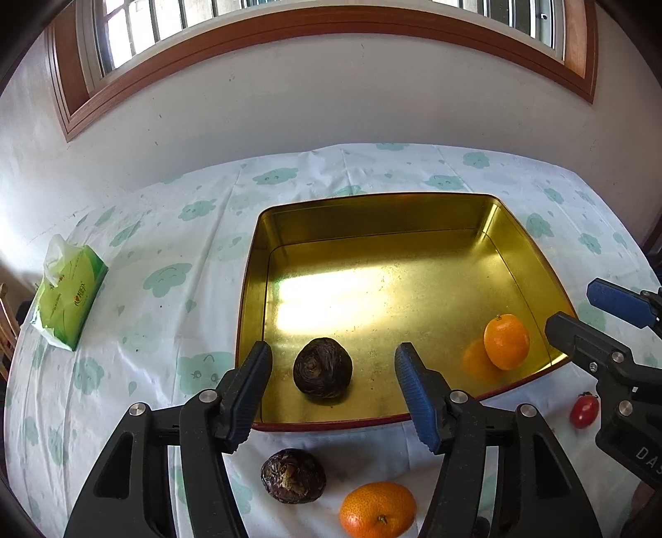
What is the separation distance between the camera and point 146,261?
0.261 meters

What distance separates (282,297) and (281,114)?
1.430 feet

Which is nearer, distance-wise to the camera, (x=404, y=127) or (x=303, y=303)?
(x=303, y=303)

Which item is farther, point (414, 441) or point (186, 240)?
point (186, 240)

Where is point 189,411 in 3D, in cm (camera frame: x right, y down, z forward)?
(-4.5, 4.1, 6.3)

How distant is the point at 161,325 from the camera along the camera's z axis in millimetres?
201

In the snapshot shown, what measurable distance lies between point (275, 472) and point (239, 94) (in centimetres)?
59.6

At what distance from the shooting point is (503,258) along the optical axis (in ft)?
0.728

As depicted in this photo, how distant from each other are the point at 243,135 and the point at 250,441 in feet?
1.840

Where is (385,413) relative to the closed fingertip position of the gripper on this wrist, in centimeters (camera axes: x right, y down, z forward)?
(3.5, 5.3, 2.0)

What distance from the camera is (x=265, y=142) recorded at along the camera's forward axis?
1.610 ft

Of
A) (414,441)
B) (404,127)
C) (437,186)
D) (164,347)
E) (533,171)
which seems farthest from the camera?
(404,127)

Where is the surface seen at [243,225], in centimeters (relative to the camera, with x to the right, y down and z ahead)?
(-10.5, -6.4, 28.2)

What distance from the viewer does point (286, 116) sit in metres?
0.451

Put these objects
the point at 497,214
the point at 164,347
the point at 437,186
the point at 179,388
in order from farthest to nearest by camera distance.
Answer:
the point at 437,186, the point at 497,214, the point at 164,347, the point at 179,388

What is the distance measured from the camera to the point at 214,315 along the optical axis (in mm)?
207

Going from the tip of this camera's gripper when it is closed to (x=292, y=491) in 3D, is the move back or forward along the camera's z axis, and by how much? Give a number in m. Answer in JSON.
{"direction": "back", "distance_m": 0.027}

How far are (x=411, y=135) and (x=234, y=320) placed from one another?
20.79 inches

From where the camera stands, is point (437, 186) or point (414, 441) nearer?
point (414, 441)

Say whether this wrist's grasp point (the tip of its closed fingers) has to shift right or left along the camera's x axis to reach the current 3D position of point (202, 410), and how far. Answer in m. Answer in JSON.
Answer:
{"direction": "left", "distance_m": 0.040}

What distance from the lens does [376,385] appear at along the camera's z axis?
0.536 ft

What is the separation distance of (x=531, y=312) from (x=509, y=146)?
562mm

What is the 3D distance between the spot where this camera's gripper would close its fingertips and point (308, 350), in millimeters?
31

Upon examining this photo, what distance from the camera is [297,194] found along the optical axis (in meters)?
0.312

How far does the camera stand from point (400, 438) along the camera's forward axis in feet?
0.452

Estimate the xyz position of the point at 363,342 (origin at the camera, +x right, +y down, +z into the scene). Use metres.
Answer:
(0.023, 0.046, 0.184)

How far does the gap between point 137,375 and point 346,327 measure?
196 mm
